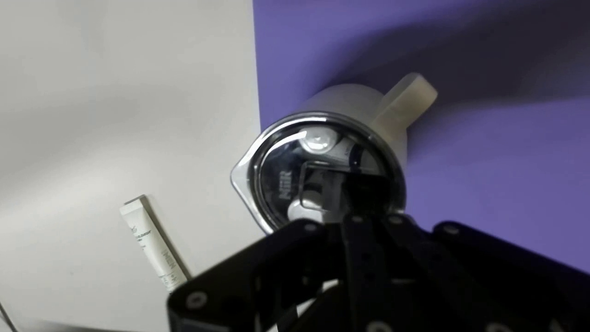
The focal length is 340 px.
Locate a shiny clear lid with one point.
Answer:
(287,161)

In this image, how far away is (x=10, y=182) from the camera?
1.338ft

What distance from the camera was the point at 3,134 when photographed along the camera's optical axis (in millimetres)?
380

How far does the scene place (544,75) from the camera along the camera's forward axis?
21.1 cm

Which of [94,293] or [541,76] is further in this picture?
[94,293]

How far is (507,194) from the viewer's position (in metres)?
0.243

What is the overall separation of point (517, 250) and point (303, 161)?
103 mm

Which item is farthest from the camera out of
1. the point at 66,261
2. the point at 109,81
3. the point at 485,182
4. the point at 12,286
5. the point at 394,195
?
the point at 12,286

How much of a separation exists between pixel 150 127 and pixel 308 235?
0.252 meters

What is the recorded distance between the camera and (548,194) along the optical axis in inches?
9.24

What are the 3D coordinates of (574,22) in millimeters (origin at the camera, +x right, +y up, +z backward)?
(162, 85, -198)

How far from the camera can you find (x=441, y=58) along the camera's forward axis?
0.224 meters

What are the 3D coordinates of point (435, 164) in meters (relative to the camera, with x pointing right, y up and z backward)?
(0.103, 0.002, -0.250)

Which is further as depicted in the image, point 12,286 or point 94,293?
point 12,286

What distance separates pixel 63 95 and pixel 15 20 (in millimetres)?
77

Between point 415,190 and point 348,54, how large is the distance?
11.4 cm

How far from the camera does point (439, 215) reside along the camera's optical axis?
0.862 ft

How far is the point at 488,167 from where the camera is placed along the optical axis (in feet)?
0.787
